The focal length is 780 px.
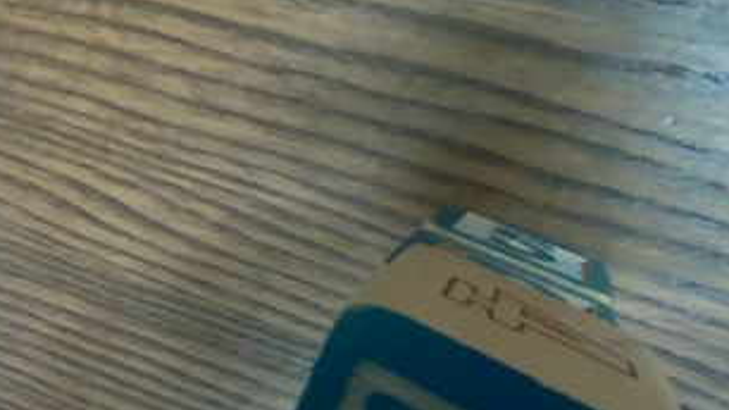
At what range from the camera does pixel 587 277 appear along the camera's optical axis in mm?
124

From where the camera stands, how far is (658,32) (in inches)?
5.41

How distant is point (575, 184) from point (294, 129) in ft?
0.179

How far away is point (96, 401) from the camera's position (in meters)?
0.172

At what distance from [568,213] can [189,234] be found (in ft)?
0.251

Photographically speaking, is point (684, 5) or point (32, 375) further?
point (32, 375)

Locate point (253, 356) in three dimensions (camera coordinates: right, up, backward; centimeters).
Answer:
(-2.3, -3.1, -16.2)

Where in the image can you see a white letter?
(530, 239)

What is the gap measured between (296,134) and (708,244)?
7.8cm

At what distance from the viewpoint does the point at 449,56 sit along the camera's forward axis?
14.6 cm

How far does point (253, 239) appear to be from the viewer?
0.159 metres

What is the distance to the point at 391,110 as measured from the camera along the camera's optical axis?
0.150 metres

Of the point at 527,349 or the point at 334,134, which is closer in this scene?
the point at 527,349

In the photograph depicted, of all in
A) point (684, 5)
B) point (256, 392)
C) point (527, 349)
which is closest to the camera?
point (527, 349)

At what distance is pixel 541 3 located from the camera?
14.2cm

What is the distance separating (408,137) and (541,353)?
8.9 cm

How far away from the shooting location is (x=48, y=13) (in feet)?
0.543

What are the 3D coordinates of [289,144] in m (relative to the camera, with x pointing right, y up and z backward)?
(-0.015, 0.012, -0.155)
